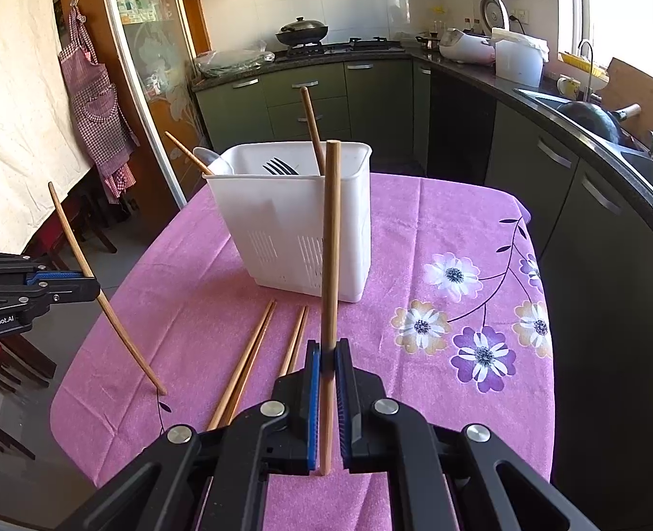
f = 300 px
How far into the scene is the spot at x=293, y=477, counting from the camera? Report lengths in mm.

Maybe 203 mm.

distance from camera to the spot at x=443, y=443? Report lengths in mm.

Somewhere near 68 mm.

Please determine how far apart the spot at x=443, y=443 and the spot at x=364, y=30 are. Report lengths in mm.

Just about 2359 mm.

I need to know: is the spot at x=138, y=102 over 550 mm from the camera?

Yep.

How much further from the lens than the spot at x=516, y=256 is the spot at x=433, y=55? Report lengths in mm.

916 mm behind.

